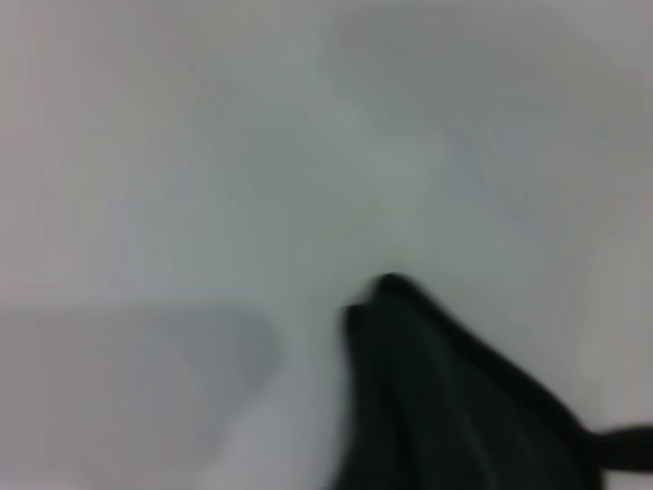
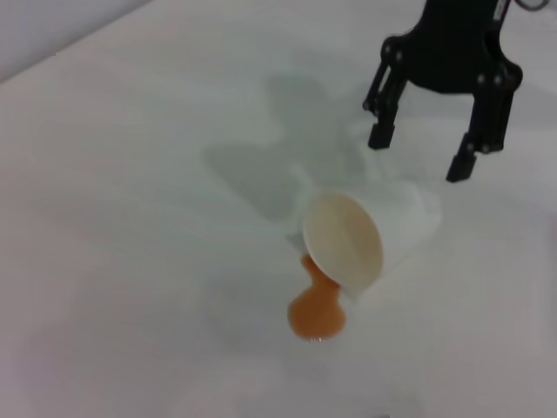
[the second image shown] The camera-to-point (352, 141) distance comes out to 501 mm.
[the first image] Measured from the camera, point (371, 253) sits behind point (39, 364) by 34 mm.
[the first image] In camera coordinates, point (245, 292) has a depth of 226 mm.
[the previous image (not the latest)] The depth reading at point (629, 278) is 256 mm.
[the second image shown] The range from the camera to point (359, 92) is 568 mm.
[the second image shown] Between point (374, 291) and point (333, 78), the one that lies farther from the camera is point (333, 78).
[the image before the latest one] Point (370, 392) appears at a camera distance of 216 mm.
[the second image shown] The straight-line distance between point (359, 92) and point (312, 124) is 86 mm.
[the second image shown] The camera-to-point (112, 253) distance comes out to 372 mm.
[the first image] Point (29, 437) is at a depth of 198 mm.
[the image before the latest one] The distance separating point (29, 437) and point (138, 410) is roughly 31 mm.
